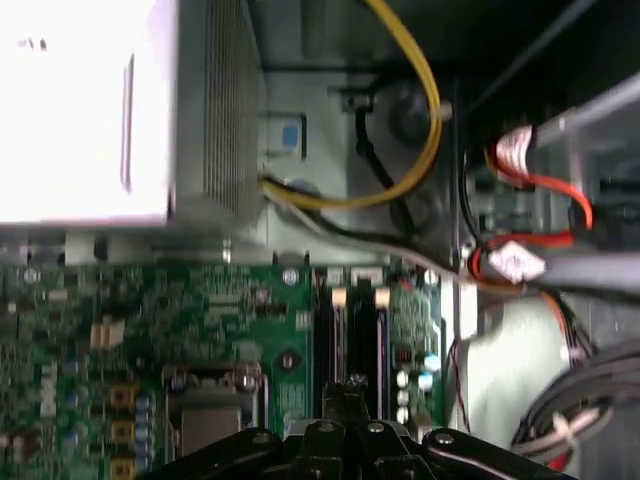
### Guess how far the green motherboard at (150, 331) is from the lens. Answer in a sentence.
Along the camera's viewing axis, the green motherboard at (150, 331) is 202 millimetres out.

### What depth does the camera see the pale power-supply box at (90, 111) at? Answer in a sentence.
In this image, the depth of the pale power-supply box at (90, 111) is roughly 65 millimetres.

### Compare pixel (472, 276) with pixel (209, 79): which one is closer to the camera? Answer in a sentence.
Of pixel (472, 276) and pixel (209, 79), the lower depth value goes to pixel (209, 79).

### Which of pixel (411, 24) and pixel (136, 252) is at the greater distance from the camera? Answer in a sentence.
Of pixel (411, 24) and pixel (136, 252), the one with the larger depth is pixel (136, 252).

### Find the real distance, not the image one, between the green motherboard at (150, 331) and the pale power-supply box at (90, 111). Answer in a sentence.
Measured in 3D, the distance from the green motherboard at (150, 331) to the pale power-supply box at (90, 111) is 160 millimetres.

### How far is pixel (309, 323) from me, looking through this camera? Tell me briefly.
Along the camera's viewing axis, pixel (309, 323) is 205 millimetres out.

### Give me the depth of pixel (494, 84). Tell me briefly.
From the lens, pixel (494, 84) is about 185 millimetres away.

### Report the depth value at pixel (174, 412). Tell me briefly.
The camera is separated from pixel (174, 412) by 196 millimetres.

